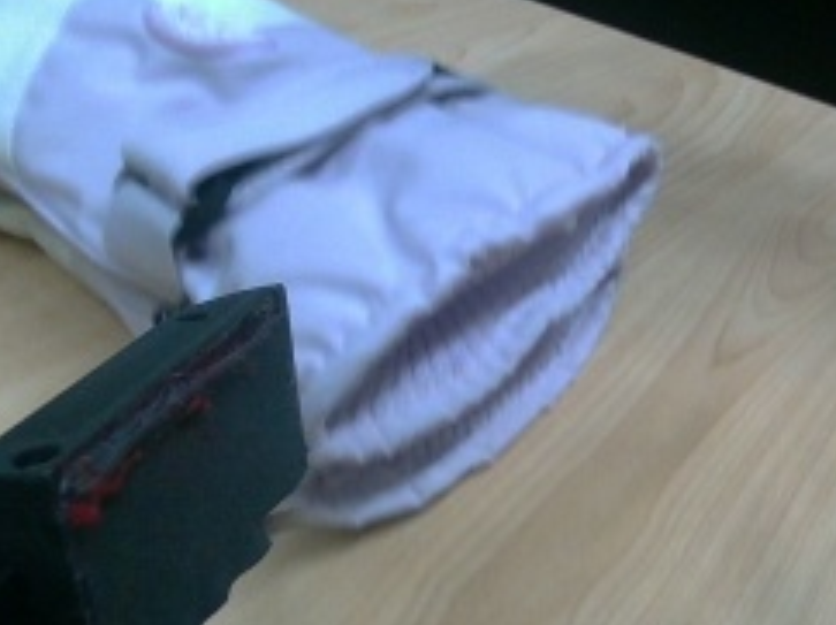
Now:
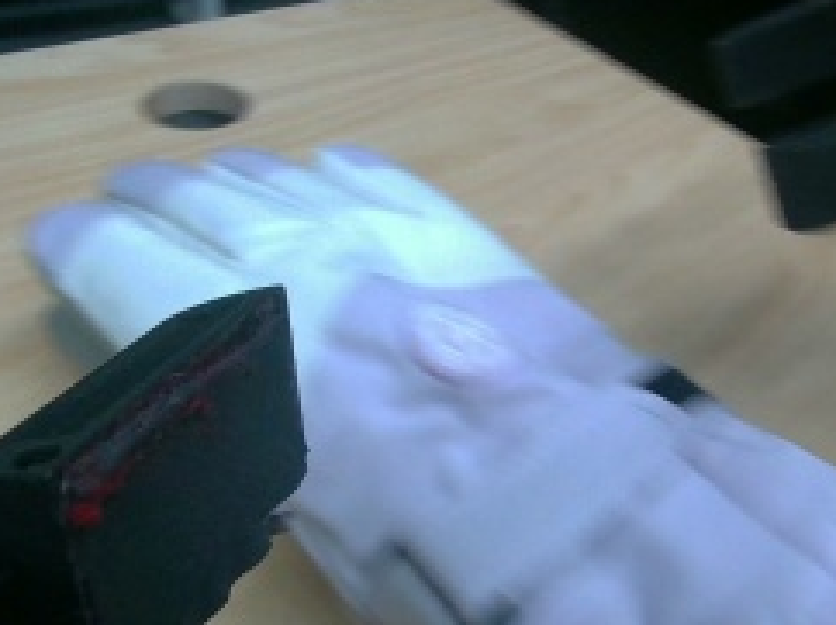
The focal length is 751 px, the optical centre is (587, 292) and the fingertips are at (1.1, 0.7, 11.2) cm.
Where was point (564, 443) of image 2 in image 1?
[308, 92]
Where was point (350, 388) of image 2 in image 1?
[88, 69]
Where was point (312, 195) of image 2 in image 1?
out of view
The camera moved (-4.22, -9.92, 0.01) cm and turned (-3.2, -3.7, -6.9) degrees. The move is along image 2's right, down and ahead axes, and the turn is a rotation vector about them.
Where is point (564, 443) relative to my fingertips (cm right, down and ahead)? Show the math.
Match in image 1: (308, 92)
Lens distortion: small
With the camera's turn undone = (308, 92) rotated by (3.2, 3.7, 6.9) degrees = (386, 22)
Shift in y = 22 − 443 = -421 px
Pixels from centre = 22 − 292 = -270 px
Depth = (focal length × move down − pixels from centre × move ahead) / shift = (751 × (-9.92) − (-270) × 0.01) / (-421) = (-7449.92 − (-2.7)) / (-421) = -7447.22 / (-421) = 17.7 cm
Right of the camera = (x − centre x) × depth / focal length = (564 − 587) × 17.7 / 751 = -0.5 cm
Down from the camera = (y − centre y) × depth / focal length = (443 − 292) × 17.7 / 751 = 3.6 cm
Offset = (right, down, depth) − fingertips = (-0.5, 3.6, 17.7) − (1.1, 0.7, 11.2) = (-1.6, 2.9, 6.5) cm
Would the fingertips close on that exact spot? no
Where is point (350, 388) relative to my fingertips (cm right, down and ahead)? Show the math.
Match in image 1: (88, 69)
Lens distortion: small
With the camera's turn undone = (88, 69) rotated by (3.2, 3.7, 6.9) degrees = (178, -23)
Shift in y = -23 − 388 = -411 px
Pixels from centre = -23 − 292 = -315 px
Depth = (focal length × move down − pixels from centre × move ahead) / shift = (751 × (-9.92) − (-315) × 0.01) / (-411) = (-7449.92 − (-3.15)) / (-411) = -7446.77 / (-411) = 18.1 cm
Right of the camera = (x − centre x) × depth / focal length = (350 − 587) × 18.1 / 751 = -5.7 cm
Down from the camera = (y − centre y) × depth / focal length = (388 − 292) × 18.1 / 751 = 2.3 cm
Offset = (right, down, depth) − fingertips = (-5.7, 2.3, 18.1) − (1.1, 0.7, 11.2) = (-6.8, 1.6, 6.9) cm
Would the fingertips close on that exact spot? no
